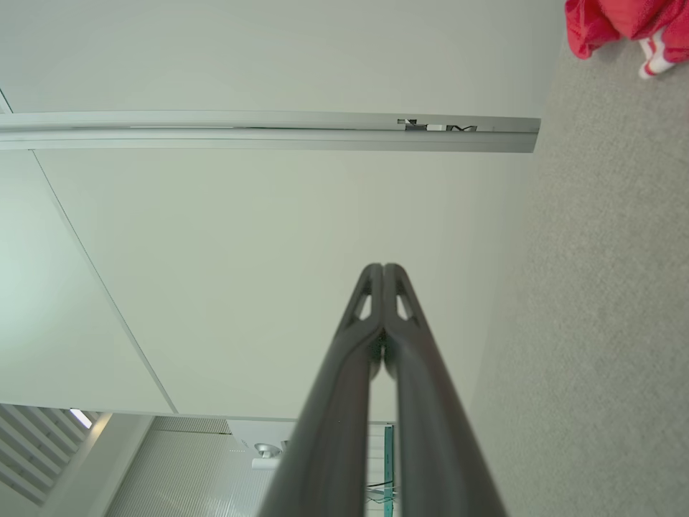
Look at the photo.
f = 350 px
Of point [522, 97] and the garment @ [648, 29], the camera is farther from point [522, 97].
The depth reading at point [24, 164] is 80 cm.
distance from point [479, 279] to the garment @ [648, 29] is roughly 72 cm
